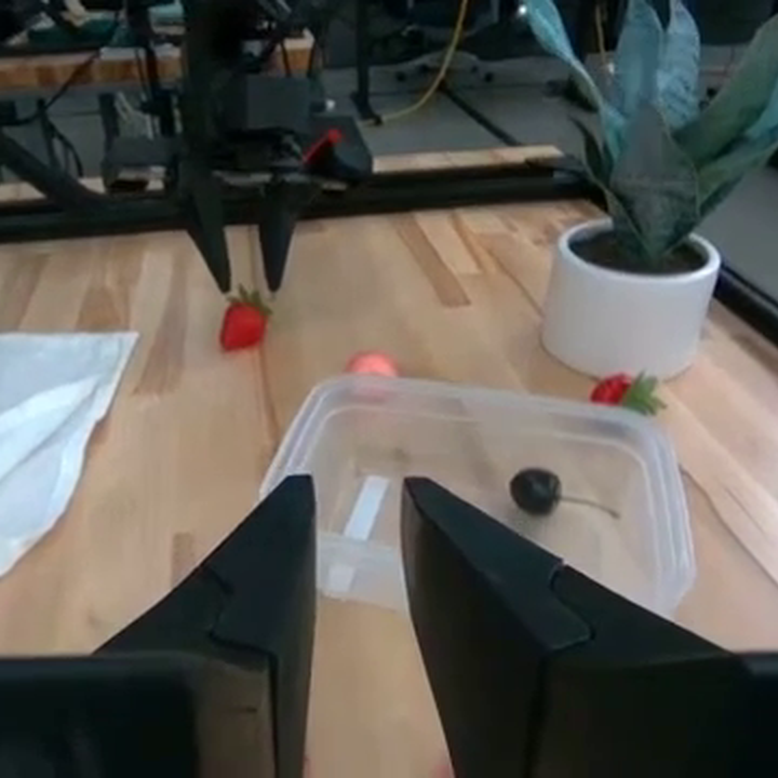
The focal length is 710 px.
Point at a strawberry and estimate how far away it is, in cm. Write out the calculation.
Position in the image: (247, 314)
Edge pixels: (237, 349), (253, 291)
Apparent size = √((253 − 237)² + (349 − 291)²) = 60 px
Real size ≈ 4.4 cm
Distance from the camera = focal length × real size / apparent size = 710 × 4.4 / 60 = 52.1 cm
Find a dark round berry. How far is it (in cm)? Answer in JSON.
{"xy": [534, 487], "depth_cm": 34.7}
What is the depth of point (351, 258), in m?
0.627
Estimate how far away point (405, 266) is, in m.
0.611
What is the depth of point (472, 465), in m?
0.378
